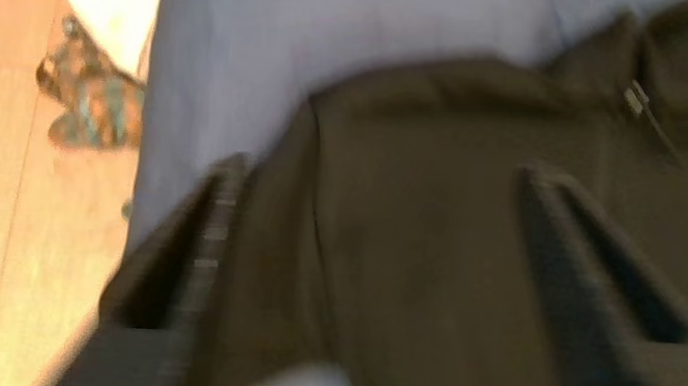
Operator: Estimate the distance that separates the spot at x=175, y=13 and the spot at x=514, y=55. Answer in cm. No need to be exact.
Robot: Best guess: 27 cm.
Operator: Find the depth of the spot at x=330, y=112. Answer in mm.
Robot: Close to 361 mm.
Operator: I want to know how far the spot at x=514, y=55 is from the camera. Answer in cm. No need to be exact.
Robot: It's 45 cm away.
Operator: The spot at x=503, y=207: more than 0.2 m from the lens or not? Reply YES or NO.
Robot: YES
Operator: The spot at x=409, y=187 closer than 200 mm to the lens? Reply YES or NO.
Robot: NO
